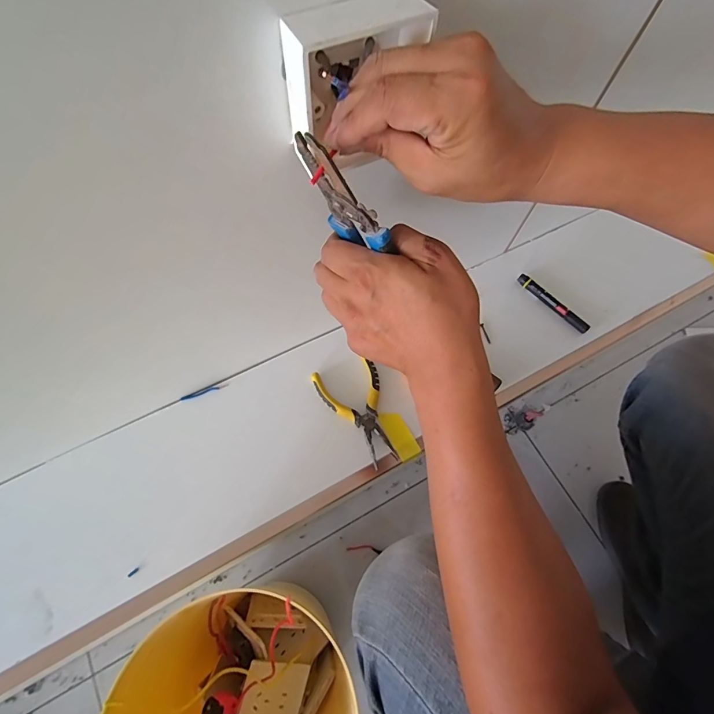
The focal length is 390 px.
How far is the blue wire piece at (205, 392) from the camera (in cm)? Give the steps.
Edge pixels: (179, 400), (224, 384)
Real size ≈ 6.8 cm
Apparent size = sqrt((224 - 179)^2 + (400 - 384)^2) = 48 px
Depth = focal length * real size / apparent size = 390 * 6.8 / 48 = 55.2 cm
